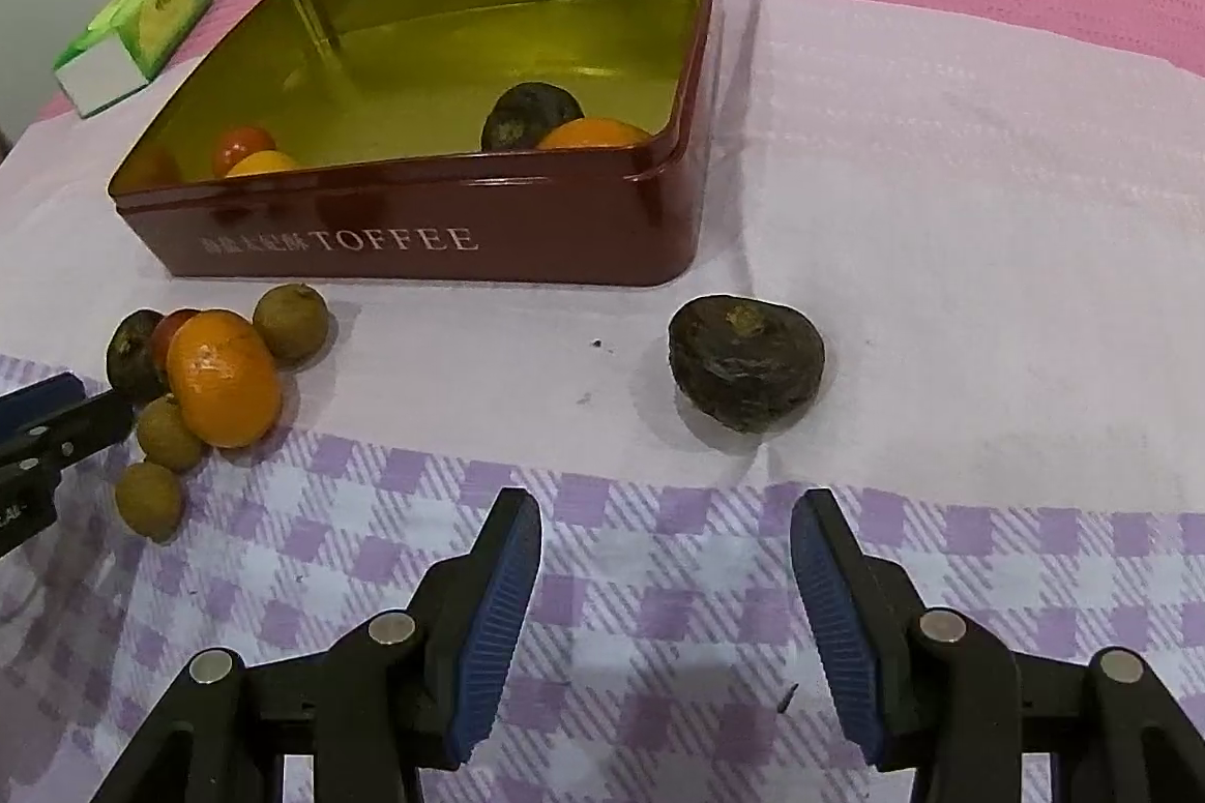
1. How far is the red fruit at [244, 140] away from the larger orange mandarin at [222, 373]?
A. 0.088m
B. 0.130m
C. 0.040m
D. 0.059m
B
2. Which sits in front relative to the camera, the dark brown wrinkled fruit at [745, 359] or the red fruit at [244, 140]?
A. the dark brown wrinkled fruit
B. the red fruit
A
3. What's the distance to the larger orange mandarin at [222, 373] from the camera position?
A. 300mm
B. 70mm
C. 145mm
C
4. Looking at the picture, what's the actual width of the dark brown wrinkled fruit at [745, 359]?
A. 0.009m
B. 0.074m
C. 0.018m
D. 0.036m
D
